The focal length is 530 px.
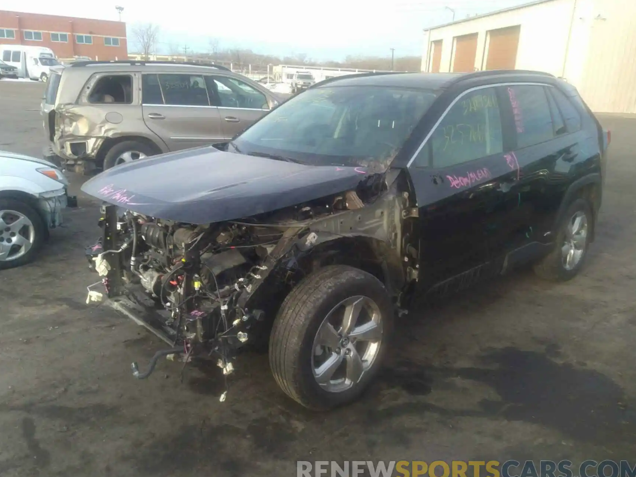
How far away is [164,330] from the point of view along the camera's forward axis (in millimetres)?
3059

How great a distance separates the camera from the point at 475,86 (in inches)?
153

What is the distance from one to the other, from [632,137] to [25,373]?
1819 cm

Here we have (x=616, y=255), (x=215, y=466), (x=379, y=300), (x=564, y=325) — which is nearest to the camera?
(x=215, y=466)

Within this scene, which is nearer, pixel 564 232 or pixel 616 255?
pixel 564 232

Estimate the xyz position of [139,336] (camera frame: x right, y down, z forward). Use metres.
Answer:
(-1.31, 0.72, 3.90)

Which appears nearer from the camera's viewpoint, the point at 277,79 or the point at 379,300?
the point at 379,300

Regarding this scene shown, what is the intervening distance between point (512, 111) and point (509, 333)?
5.61ft

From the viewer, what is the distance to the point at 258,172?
3.29m

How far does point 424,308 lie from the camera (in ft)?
13.6

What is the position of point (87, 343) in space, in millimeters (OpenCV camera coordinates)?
(-1660, 752, 3804)

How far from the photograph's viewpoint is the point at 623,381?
3528 millimetres

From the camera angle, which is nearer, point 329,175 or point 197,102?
point 329,175

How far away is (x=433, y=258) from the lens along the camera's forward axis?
3509 mm

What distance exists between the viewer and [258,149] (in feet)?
13.0

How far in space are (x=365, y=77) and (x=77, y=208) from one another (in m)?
4.80

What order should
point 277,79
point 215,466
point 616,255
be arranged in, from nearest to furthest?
point 215,466, point 616,255, point 277,79

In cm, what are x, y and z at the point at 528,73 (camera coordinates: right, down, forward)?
(177, -139, 453)

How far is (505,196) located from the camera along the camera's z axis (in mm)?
3912

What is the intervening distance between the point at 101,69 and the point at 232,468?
6.95 m

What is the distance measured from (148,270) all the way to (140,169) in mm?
680

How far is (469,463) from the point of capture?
277 cm

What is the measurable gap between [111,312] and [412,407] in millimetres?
2514
